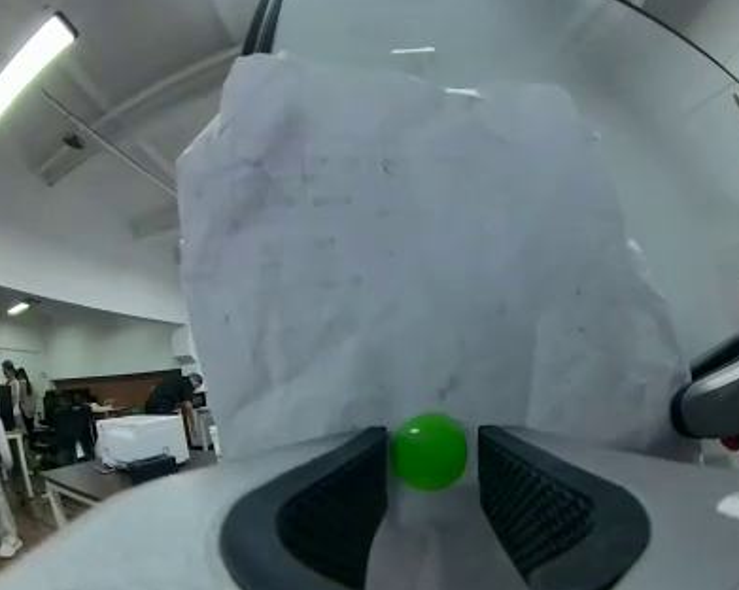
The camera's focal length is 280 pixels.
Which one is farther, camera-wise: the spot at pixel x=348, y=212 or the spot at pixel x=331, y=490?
the spot at pixel x=348, y=212
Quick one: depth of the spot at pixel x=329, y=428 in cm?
10.9 cm
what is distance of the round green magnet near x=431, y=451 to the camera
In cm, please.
10.2 cm
